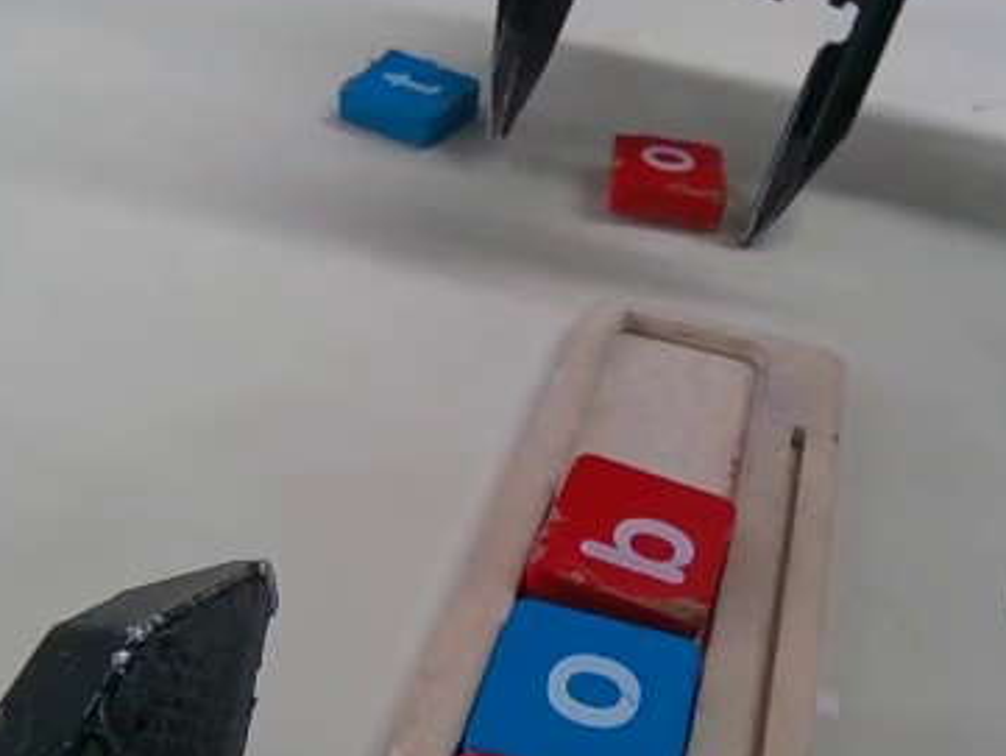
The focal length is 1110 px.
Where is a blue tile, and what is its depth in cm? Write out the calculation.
Pixel: (589, 693)
Edges: (489, 672), (689, 722)
Apparent size = √((689 - 489)² + (722 - 672)²) = 206 px
True size ≈ 3.1 cm
Distance from the camera = focal length × true size / apparent size = 1110 × 3.1 / 206 = 16.7 cm
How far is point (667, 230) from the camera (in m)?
0.29
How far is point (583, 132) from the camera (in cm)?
32.8
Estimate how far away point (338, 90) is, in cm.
30.7
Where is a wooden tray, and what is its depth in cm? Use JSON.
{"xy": [720, 408], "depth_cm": 23.5}
